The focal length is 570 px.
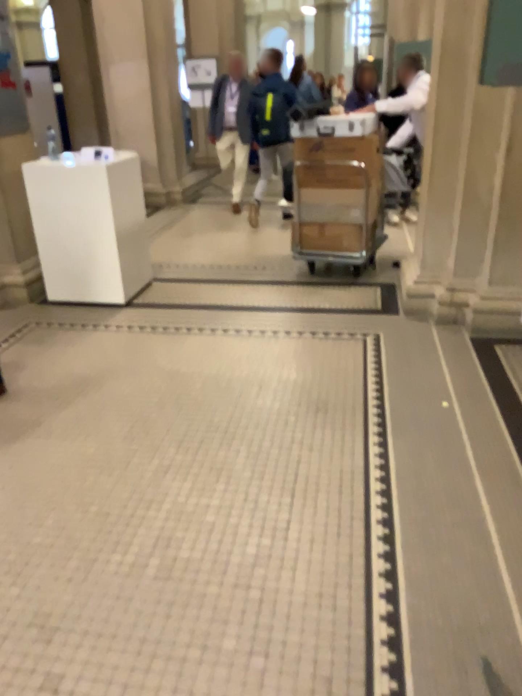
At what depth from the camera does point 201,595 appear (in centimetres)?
177

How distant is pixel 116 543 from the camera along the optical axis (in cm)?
199

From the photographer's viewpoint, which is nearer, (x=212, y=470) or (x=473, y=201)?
(x=212, y=470)

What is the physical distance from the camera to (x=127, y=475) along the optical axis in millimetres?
2332

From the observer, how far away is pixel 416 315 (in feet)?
12.6

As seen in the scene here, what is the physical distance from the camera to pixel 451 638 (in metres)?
1.61

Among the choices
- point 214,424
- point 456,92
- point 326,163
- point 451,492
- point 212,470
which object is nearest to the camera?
point 451,492

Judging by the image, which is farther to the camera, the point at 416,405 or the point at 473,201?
the point at 473,201

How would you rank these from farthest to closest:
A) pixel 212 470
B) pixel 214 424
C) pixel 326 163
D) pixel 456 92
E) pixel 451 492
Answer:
1. pixel 326 163
2. pixel 456 92
3. pixel 214 424
4. pixel 212 470
5. pixel 451 492

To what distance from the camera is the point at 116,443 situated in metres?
2.55

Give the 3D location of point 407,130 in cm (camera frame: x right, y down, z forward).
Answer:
(112, -166, 443)

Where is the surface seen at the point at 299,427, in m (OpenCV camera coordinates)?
(0.17, 0.37, 2.63)

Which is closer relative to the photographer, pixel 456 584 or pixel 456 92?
pixel 456 584

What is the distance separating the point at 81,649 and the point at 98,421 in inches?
49.0

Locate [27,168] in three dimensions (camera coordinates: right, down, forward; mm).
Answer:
(-1575, -1190, 3855)

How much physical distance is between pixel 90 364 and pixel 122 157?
166 centimetres

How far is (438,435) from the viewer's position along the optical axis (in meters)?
2.54

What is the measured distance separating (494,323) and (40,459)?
2572mm

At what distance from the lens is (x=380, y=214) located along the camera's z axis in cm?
459

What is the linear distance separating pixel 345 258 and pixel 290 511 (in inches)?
108

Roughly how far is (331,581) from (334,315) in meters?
2.35

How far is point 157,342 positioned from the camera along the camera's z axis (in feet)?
11.7

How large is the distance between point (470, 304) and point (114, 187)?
2.46 m
